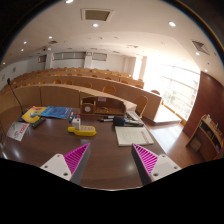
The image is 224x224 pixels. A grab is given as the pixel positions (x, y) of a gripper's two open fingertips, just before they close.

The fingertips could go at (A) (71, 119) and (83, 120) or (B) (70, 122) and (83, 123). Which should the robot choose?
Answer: B

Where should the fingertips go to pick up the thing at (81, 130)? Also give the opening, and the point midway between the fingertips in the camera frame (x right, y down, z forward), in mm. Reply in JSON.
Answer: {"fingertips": [[71, 123], [81, 123]], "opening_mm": 65, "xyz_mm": [-216, 73, 495]}

